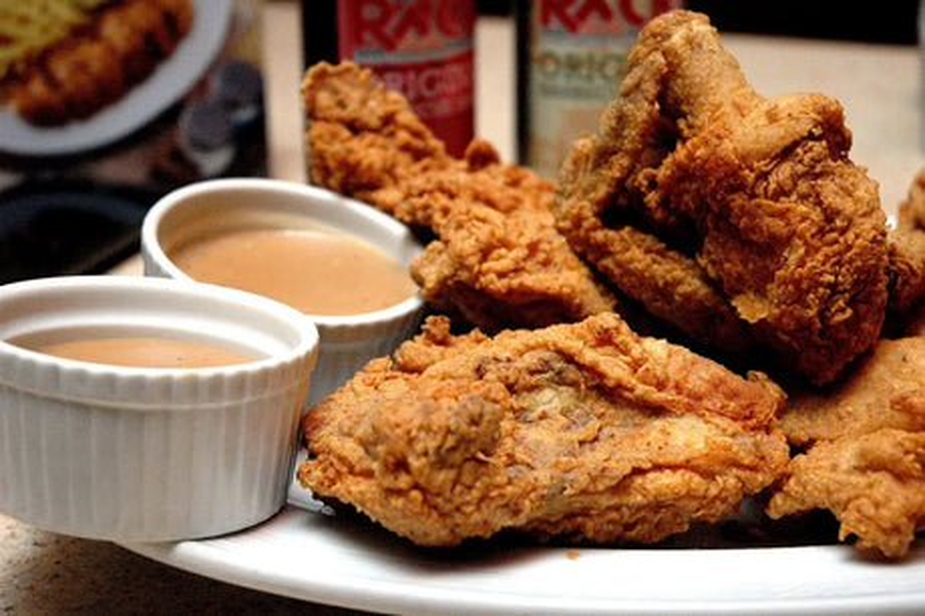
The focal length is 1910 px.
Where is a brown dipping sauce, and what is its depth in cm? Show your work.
Location: (300, 268)
Edges: (171, 252), (415, 286)
Span in pixels = √((415 − 171)² + (286 − 252)²) = 246 px
True span ≈ 7.0 cm
Distance from the camera = focal length × true span / span in pixels = 1910 × 7.0 / 246 = 54.3 cm
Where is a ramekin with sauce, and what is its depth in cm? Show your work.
Location: (296, 262)
Edges: (155, 204), (421, 317)
Span in pixels = √((421 − 155)² + (317 − 204)²) = 289 px
True span ≈ 8.3 cm
Distance from the camera = focal length × true span / span in pixels = 1910 × 8.3 / 289 = 54.9 cm
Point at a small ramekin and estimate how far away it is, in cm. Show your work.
Location: (282, 214)
Edges: (173, 192), (417, 329)
Span in pixels = √((417 − 173)² + (329 − 192)²) = 280 px
True span ≈ 8.1 cm
Distance from the camera = focal length × true span / span in pixels = 1910 × 8.1 / 280 = 55.3 cm
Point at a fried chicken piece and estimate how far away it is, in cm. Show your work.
Location: (543, 435)
Edges: (306, 439), (781, 435)
Span in pixels = √((781 − 306)² + (439 − 435)²) = 475 px
True span ≈ 10.9 cm
Distance from the camera = focal length × true span / span in pixels = 1910 × 10.9 / 475 = 43.8 cm
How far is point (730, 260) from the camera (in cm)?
46.9
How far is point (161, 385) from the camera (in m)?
0.426
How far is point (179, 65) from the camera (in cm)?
72.7
